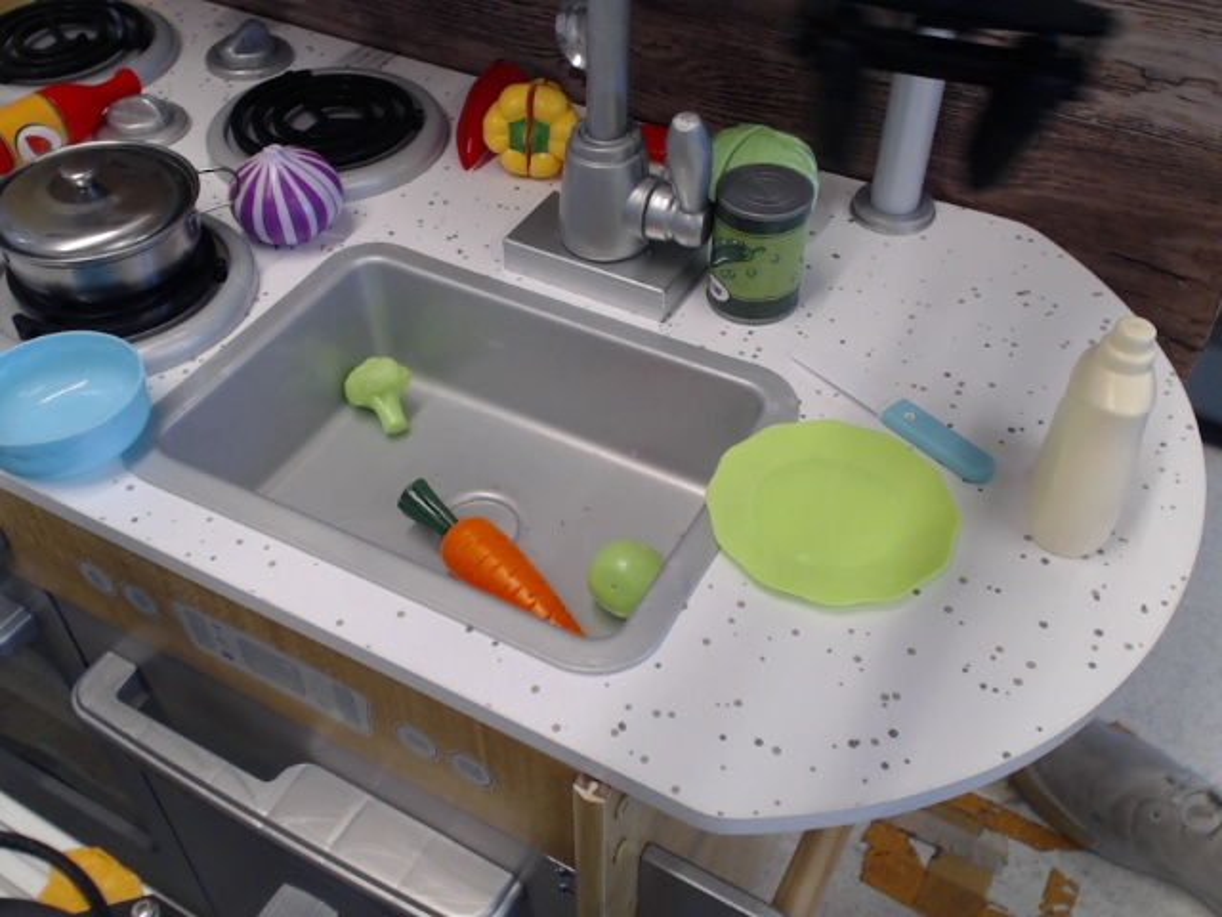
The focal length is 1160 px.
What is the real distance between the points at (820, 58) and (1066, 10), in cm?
7.9
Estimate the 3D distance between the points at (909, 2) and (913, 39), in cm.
2.1
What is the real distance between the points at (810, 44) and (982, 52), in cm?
5.7
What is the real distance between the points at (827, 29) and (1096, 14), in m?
0.09
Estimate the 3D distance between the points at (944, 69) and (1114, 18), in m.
0.05
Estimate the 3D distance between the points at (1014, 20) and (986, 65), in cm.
2.0
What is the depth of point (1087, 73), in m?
0.39
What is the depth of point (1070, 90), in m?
0.39
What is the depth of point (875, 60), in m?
0.39
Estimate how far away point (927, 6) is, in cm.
36.6
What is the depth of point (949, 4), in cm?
36.4
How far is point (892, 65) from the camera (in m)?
0.39
